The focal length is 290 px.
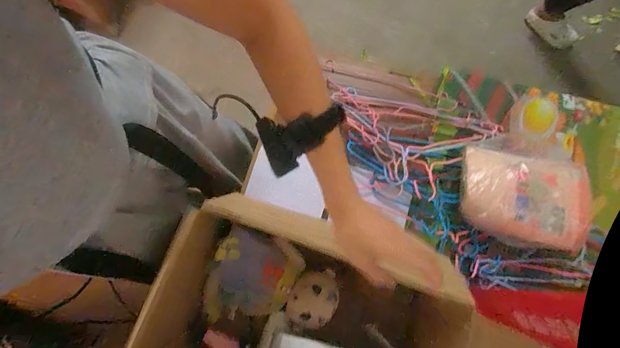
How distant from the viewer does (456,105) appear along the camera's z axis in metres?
0.72

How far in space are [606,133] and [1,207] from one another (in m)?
1.04

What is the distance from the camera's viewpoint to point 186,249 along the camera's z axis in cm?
52.6

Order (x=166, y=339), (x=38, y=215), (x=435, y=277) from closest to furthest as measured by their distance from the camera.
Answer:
(x=38, y=215) < (x=435, y=277) < (x=166, y=339)

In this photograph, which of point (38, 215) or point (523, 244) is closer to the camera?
point (38, 215)

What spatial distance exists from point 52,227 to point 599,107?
1.04 m

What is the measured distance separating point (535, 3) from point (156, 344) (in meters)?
1.90

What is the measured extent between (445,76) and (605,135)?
396 mm

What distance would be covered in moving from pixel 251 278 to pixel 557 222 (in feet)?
2.08

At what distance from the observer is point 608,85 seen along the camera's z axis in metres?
1.46

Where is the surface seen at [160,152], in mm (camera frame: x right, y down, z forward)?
(-202, -29, 396)

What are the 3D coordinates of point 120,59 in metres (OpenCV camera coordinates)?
(-0.244, -0.147, 0.376)

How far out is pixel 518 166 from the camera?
2.067 feet

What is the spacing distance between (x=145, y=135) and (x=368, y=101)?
546mm

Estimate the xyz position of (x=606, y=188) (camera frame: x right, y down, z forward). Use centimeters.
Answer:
(70.0, 3.5, 68.8)

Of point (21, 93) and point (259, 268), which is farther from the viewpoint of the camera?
point (259, 268)

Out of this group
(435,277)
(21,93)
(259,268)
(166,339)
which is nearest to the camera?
(21,93)

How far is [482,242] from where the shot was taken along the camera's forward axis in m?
0.64

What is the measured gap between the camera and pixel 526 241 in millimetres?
610

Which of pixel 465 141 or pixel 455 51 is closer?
pixel 465 141

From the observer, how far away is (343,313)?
0.56 metres

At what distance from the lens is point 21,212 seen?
0.647 feet

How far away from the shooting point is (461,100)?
0.73m
